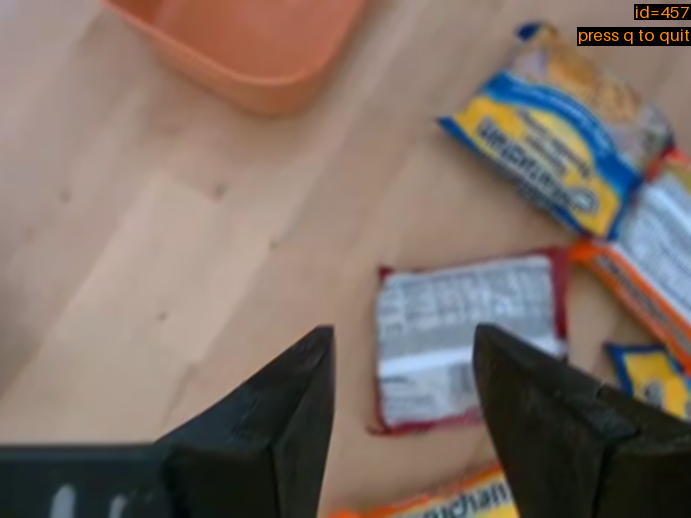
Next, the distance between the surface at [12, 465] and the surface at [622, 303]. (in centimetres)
About 36.8 centimetres apart.
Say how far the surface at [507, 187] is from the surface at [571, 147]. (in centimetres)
About 5.0 centimetres.
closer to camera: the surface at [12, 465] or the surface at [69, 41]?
The closer one is the surface at [12, 465].
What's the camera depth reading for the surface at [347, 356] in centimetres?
About 31.1 centimetres.
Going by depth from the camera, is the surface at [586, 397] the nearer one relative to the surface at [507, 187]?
Yes
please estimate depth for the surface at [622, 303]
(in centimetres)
32.6 centimetres, roughly.
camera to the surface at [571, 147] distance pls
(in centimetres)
The depth is 30.2 centimetres.
